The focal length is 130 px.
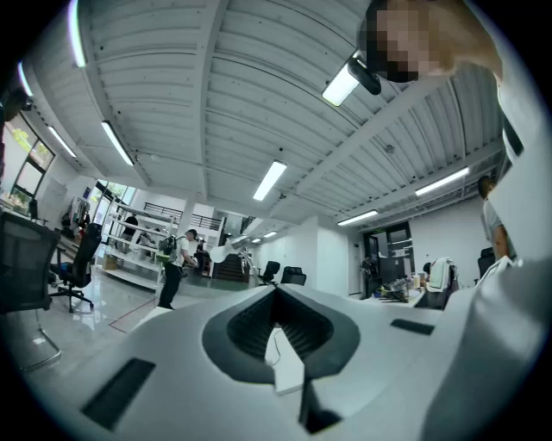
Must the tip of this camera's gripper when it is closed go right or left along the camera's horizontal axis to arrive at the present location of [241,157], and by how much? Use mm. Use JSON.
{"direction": "left", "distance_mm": 680}

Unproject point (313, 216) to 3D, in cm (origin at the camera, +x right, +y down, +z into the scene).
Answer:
(126.0, -11.6, 426.0)

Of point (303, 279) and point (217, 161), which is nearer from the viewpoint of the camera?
point (217, 161)

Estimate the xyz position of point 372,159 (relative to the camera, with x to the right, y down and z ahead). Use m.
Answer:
(1.847, -1.162, 2.036)

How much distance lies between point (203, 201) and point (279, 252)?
3.299 m

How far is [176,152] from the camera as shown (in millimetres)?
2079

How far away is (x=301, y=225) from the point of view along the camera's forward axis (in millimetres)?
4620

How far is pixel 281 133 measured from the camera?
5.949 feet

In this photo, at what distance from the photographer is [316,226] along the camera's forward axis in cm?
408.3

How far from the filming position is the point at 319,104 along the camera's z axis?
1.324 m

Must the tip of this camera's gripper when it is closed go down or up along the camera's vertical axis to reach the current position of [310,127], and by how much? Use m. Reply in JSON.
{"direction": "up", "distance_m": 1.439}

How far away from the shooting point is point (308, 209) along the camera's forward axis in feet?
13.369

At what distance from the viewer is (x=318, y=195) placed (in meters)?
3.424

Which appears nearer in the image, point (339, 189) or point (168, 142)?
point (168, 142)

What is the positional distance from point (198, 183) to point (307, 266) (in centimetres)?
403.0

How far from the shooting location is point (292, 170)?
259.7cm

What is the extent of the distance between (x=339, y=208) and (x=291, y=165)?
7.927 ft

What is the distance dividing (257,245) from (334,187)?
3911mm

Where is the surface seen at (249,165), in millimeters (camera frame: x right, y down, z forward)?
(-544, -1131, 2560)

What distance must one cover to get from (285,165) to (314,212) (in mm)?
2631

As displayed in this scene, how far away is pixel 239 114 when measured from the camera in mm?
1530

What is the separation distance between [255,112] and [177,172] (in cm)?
247.4

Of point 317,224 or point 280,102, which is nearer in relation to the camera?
point 280,102

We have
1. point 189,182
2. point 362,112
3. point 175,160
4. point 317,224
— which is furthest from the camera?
point 317,224

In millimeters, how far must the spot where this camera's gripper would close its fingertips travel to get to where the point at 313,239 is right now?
4165

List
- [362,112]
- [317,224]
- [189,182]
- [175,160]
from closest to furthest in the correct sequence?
[362,112] → [175,160] → [189,182] → [317,224]

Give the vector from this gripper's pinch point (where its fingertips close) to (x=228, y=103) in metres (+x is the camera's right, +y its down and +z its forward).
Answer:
(-0.654, -1.633, 1.244)
